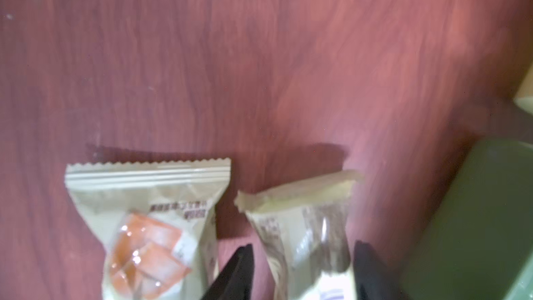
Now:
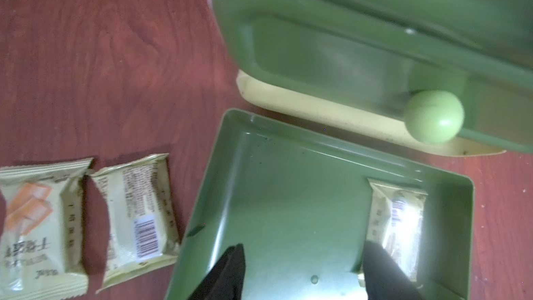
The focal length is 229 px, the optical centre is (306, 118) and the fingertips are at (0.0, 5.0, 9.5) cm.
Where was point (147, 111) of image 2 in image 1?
[321, 77]
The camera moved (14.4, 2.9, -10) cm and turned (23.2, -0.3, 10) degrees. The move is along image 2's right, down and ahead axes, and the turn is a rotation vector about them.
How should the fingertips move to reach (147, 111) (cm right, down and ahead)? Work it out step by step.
In image 1: (321, 77)
Lens distortion: small
Corrected for the turn = (321, 77) rotated by (-23.2, 0.3, -10) degrees = (323, 168)
Shift in x = 323 - 147 = 176 px
Pixels from centre = 323 - 306 = 17 px
Depth = (focal length * move right - pixels from centre * move ahead) / shift = (229 * 14.4 - 17 * (-10)) / 176 = (3297.6 - (-170)) / 176 = 3467.6 / 176 = 19.7 cm
Right of the camera = (x - centre x) * depth / focal length = (147 - 306) * 19.7 / 229 = -13.7 cm
Down from the camera = (y - centre y) * depth / focal length = (111 - 118) * 19.7 / 229 = -0.6 cm
Offset = (right, down, depth) - fingertips = (-13.7, -0.6, 19.7) - (0.0, 5.0, 9.5) = (-13.7, -5.6, 10.2) cm
Between the fingers? no
